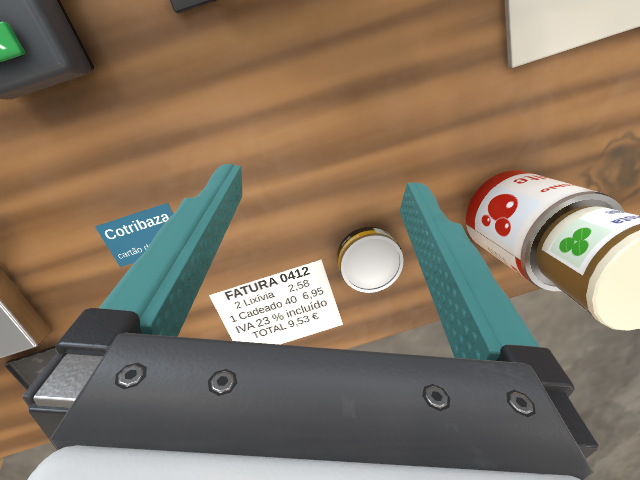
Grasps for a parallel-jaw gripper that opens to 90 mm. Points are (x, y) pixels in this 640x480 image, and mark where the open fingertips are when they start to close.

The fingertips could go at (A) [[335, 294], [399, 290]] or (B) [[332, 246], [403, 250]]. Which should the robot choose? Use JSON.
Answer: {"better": "B", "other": "slips"}

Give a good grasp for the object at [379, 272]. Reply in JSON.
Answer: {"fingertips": [[335, 272], [399, 238]]}

